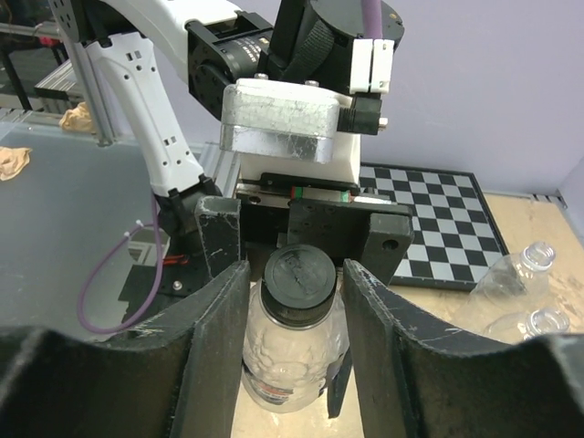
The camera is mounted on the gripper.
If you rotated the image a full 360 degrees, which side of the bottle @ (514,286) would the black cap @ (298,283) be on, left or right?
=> Left
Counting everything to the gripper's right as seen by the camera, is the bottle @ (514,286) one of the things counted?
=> Yes
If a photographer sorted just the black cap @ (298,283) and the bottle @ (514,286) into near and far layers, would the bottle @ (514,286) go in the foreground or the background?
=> The background
